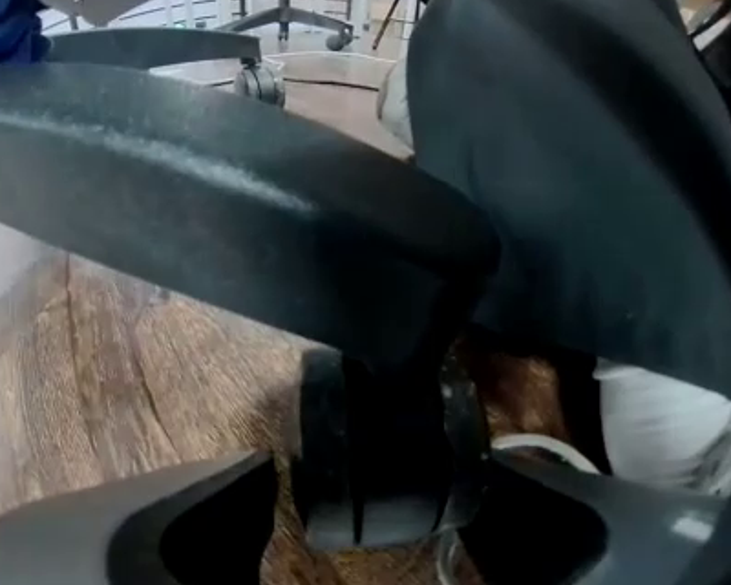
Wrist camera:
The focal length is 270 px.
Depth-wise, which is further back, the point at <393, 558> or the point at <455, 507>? The point at <393, 558>.
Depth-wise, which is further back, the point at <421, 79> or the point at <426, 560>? The point at <421, 79>.
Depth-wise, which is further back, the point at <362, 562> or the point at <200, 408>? The point at <200, 408>.
